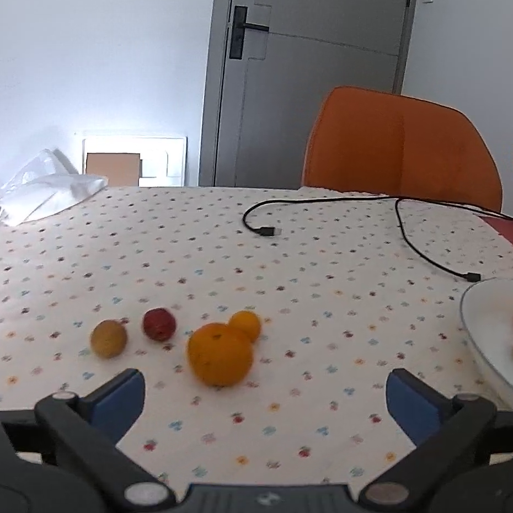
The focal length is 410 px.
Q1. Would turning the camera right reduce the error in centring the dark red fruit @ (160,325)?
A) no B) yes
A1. A) no

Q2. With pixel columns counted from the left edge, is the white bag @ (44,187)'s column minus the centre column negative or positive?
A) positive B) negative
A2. B) negative

